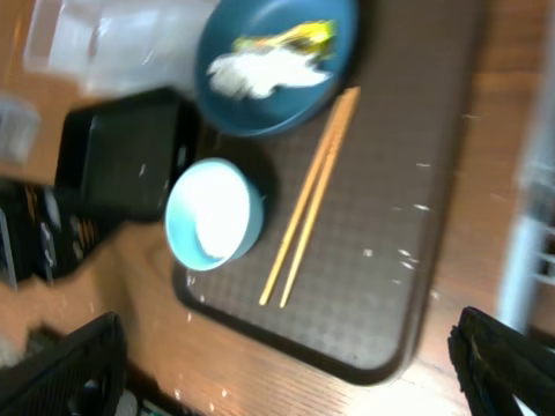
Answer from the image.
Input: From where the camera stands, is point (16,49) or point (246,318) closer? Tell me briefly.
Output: I'd say point (246,318).
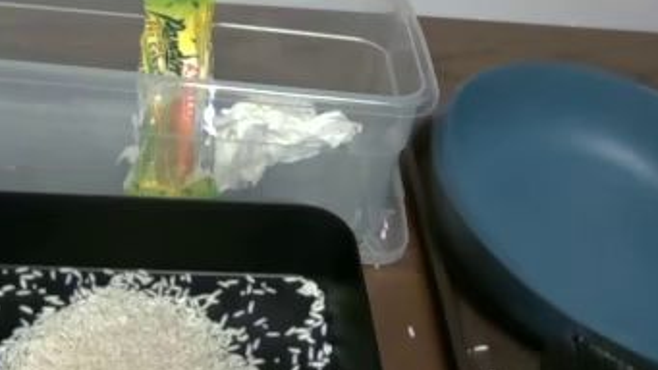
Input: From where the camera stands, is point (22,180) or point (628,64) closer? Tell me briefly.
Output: I'd say point (22,180).
